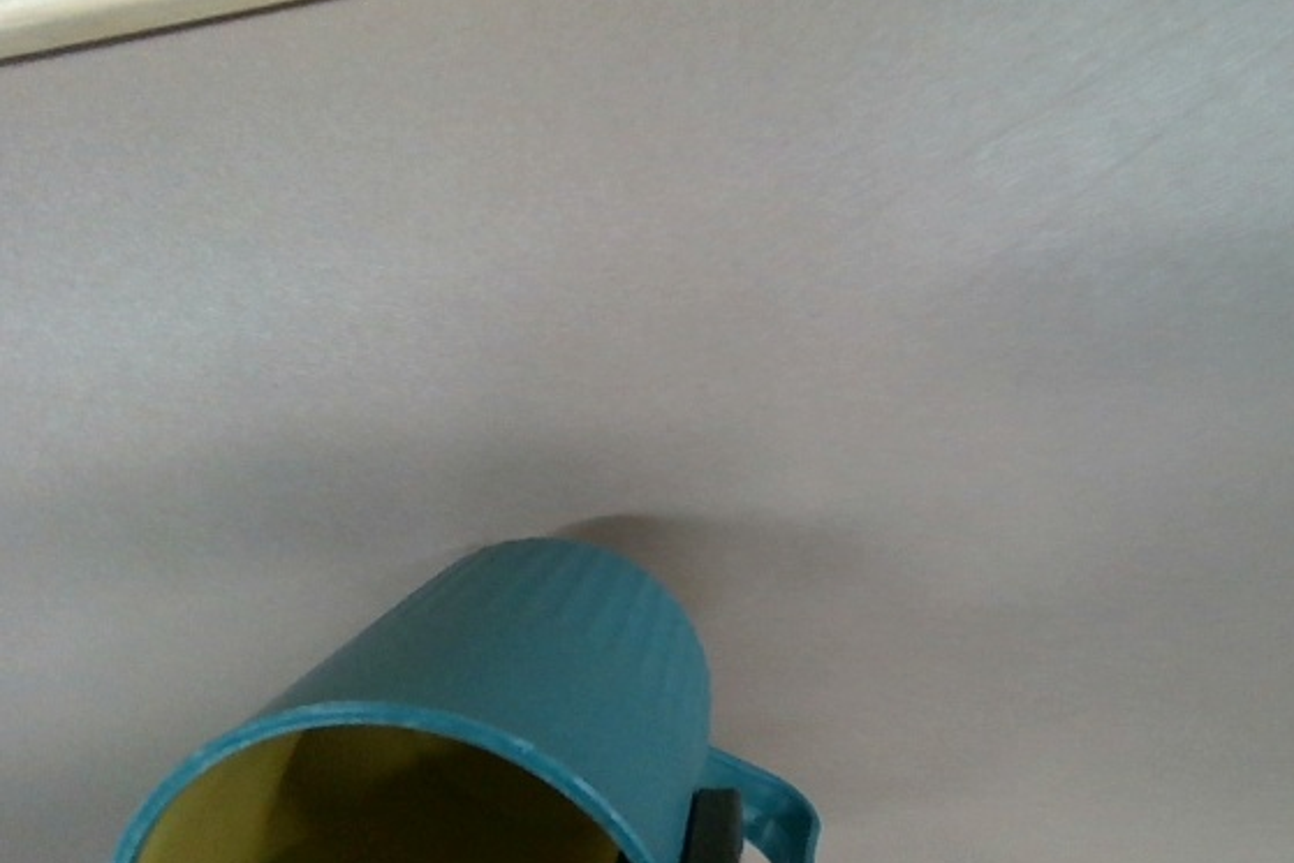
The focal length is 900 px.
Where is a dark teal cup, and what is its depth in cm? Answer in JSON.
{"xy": [501, 743], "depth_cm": 11.9}
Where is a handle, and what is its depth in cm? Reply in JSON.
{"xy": [783, 824], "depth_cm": 19.7}
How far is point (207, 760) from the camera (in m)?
0.122
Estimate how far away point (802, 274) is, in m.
0.215
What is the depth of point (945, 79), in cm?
20.5
